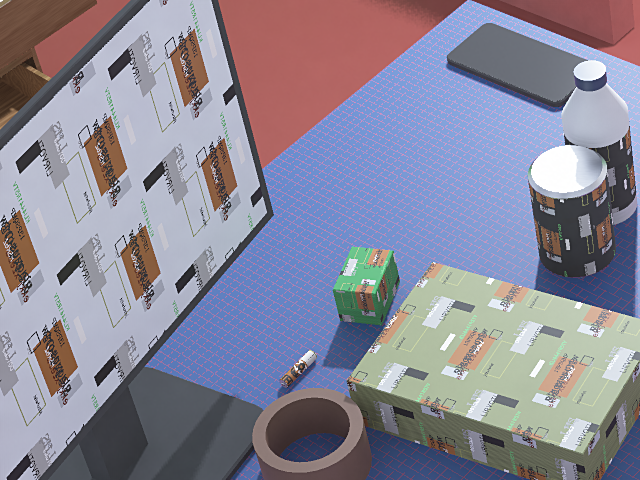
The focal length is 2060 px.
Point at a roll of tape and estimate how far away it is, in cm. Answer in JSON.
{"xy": [309, 420], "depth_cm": 186.9}
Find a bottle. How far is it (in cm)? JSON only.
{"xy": [603, 132], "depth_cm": 193.5}
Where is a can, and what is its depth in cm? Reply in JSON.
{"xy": [572, 211], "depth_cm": 190.6}
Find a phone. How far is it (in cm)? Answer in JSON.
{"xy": [518, 63], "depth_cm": 221.1}
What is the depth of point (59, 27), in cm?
313.7
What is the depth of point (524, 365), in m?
1.816
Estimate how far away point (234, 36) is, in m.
3.794
